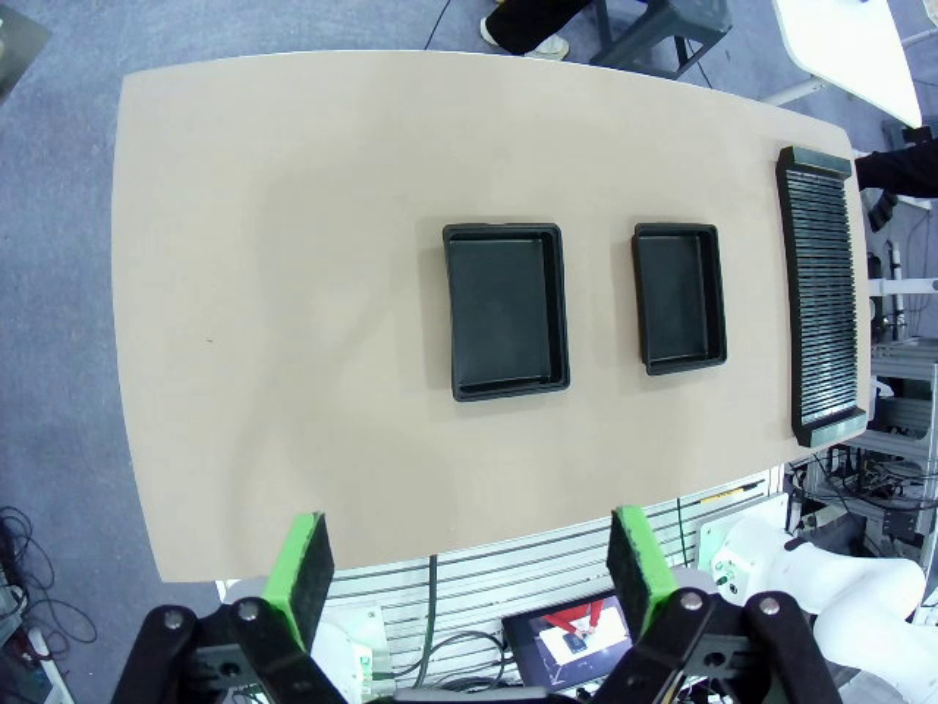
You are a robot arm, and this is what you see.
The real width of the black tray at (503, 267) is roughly 12.8 cm.
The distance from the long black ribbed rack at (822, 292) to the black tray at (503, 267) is 56.1 cm.
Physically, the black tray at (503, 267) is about 18.8 cm in length.
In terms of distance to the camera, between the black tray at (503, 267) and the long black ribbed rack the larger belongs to the long black ribbed rack.
